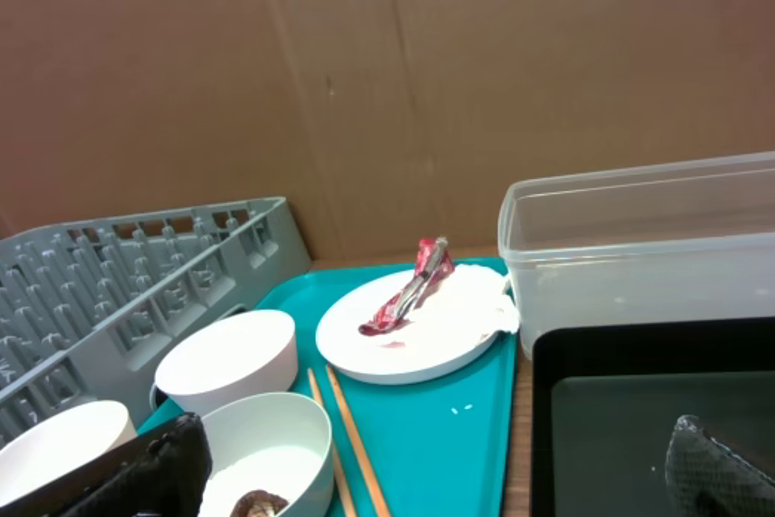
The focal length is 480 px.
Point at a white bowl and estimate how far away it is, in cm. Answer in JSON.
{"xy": [230, 363], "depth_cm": 44.6}
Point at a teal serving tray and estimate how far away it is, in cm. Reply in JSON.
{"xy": [431, 422], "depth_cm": 36.0}
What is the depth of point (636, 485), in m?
0.28
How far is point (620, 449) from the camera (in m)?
0.31
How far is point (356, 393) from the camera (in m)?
0.41
